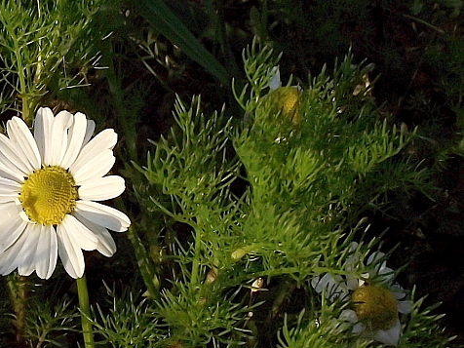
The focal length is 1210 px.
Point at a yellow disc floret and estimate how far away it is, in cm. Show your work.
Location: (49, 195)
Edge pixels: (32, 220), (65, 170)
Size in pixels = √((65 − 32)² + (220 − 170)²) = 60 px
Actual size ≈ 1.4 cm
Distance from the camera = focal length × actual size / size in pixels = 1210 × 1.4 / 60 = 28.2 cm
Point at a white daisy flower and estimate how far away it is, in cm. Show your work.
Location: (46, 194)
Edge pixels: (19, 272), (73, 114)
Size in pixels = √((73 − 19)² + (272 − 114)²) = 167 px
Actual size ≈ 3.9 cm
Distance from the camera = focal length × actual size / size in pixels = 1210 × 3.9 / 167 = 28.3 cm
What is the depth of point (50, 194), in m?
0.285
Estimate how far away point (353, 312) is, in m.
0.296
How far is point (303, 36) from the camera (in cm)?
38.7
